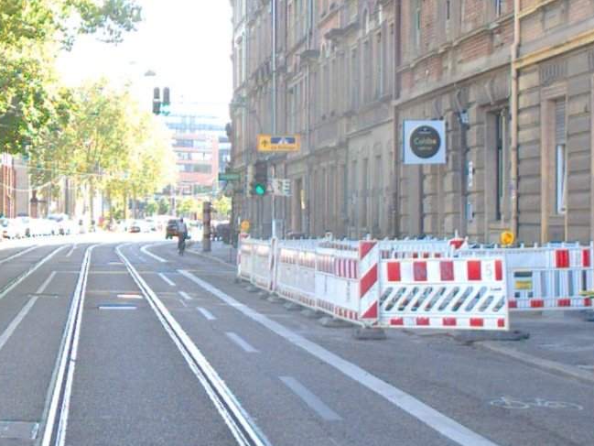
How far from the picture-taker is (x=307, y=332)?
1976 cm

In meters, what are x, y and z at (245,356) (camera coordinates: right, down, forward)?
(-0.56, 1.40, 16.30)

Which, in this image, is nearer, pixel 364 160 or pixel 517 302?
pixel 517 302

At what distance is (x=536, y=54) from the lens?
86.9 ft

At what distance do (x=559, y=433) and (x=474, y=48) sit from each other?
21.0 m

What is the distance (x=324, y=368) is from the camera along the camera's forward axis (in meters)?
15.1

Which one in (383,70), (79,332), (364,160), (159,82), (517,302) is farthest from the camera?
(159,82)

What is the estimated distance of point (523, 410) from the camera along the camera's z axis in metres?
12.1

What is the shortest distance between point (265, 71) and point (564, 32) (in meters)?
42.4

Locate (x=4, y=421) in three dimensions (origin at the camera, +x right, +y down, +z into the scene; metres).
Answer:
(-2.19, 1.43, 10.96)

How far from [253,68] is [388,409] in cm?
6430

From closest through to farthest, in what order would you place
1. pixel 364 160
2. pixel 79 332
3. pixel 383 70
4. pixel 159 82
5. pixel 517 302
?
pixel 79 332
pixel 517 302
pixel 383 70
pixel 364 160
pixel 159 82

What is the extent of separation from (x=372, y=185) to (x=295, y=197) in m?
16.7

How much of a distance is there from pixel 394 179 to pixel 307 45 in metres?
15.9

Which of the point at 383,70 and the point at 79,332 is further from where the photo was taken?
the point at 383,70

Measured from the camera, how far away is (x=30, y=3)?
123 ft

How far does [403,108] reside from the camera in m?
37.9

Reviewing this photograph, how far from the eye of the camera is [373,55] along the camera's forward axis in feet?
138

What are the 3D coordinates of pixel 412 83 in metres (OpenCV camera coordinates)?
(2.83, -3.30, 37.33)

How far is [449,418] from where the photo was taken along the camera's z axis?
37.7 feet

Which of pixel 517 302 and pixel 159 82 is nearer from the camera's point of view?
pixel 517 302

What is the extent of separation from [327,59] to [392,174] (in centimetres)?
1134

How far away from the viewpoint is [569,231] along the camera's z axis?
2518cm
